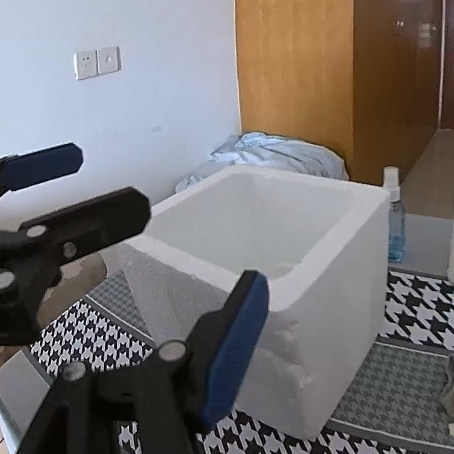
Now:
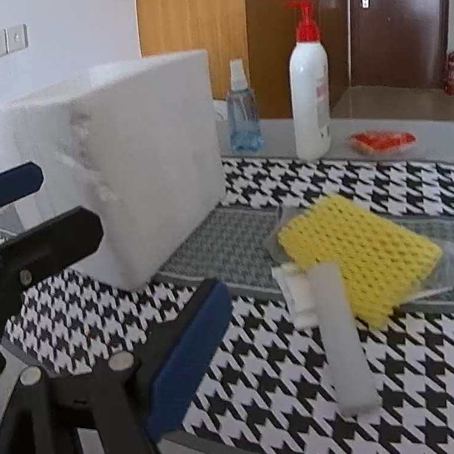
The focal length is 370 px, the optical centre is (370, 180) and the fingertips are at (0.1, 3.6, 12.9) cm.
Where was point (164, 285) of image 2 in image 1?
[339, 435]
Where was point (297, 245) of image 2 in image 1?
out of view
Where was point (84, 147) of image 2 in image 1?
[291, 348]
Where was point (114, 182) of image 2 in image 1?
[311, 363]
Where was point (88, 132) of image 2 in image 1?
[296, 335]
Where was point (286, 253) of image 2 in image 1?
out of view
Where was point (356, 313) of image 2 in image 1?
out of view
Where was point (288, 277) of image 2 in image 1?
out of view
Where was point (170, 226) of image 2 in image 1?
[342, 376]
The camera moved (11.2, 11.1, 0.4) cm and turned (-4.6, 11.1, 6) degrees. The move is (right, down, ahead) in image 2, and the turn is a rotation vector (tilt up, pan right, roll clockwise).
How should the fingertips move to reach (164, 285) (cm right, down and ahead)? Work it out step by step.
Match in image 1: (339, 435)
Lens distortion: too large to triangulate
Estimated depth ≈ 25.9 cm
Right of the camera ≈ -16.7 cm
Down from the camera ≈ 8.6 cm
Offset = (right, down, depth) − fingertips = (-16.7, 8.6, 25.9) − (0.1, 3.6, 12.9) = (-16.8, 5.0, 13.0) cm
Would the fingertips close on that exact spot? no
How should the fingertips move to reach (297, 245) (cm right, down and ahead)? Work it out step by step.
Match in image 1: out of view, so can't triangulate
Estimated depth ≈ 27.3 cm
Right of the camera ≈ -5.5 cm
Down from the camera ≈ 4.9 cm
Offset = (right, down, depth) − fingertips = (-5.5, 4.9, 27.3) − (0.1, 3.6, 12.9) = (-5.6, 1.3, 14.4) cm
Would the fingertips close on that exact spot? no
